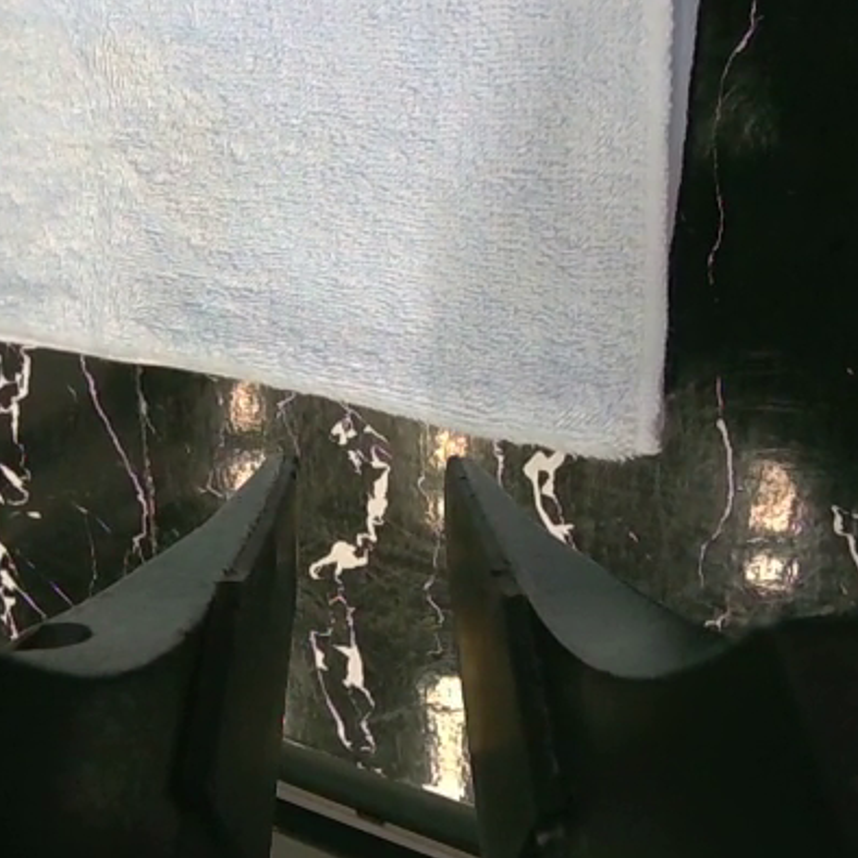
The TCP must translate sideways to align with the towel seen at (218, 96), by 4cm to the left.
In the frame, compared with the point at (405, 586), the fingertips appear higher.
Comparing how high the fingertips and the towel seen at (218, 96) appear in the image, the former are lower.
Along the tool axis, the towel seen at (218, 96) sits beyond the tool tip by 12cm.
